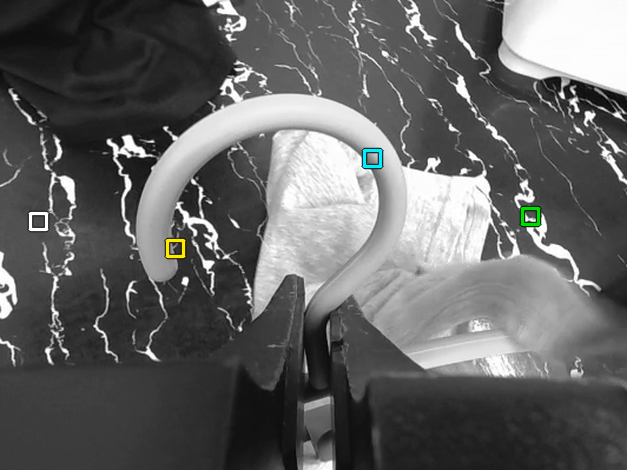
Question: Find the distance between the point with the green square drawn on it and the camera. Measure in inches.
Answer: ~15.8 inches

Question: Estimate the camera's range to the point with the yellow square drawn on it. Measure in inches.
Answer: ~13.9 inches

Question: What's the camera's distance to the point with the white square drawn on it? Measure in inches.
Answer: ~13.8 inches

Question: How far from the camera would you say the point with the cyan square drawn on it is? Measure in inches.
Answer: ~3.8 inches

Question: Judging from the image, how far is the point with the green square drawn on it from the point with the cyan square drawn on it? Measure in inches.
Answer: ~14.0 inches

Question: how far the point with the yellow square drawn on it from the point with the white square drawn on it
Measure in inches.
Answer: ~4.1 inches

